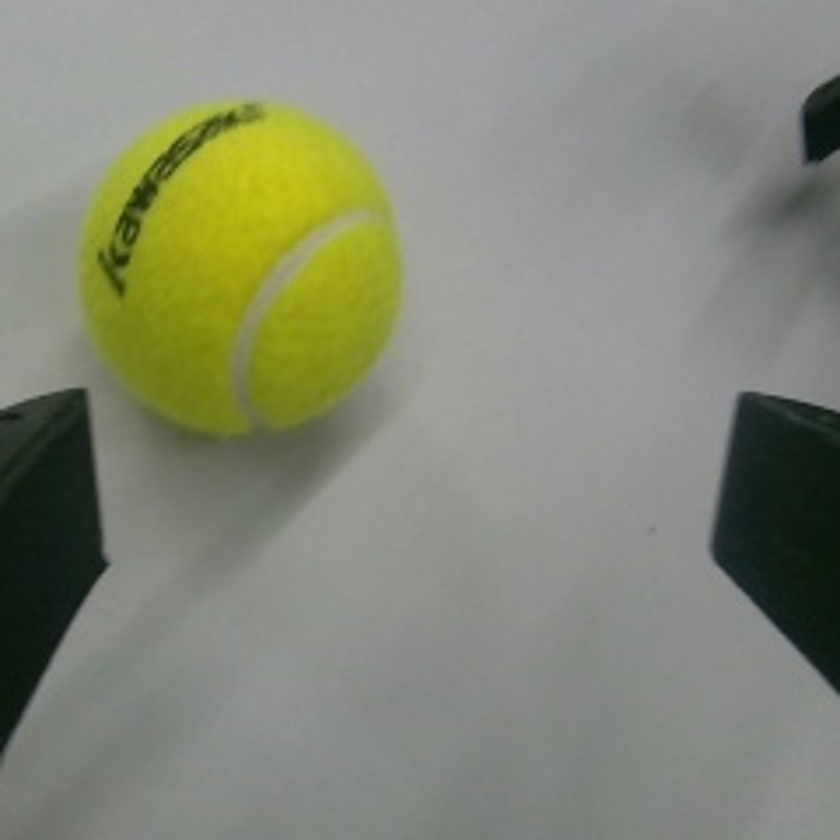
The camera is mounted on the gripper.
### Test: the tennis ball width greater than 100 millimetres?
No

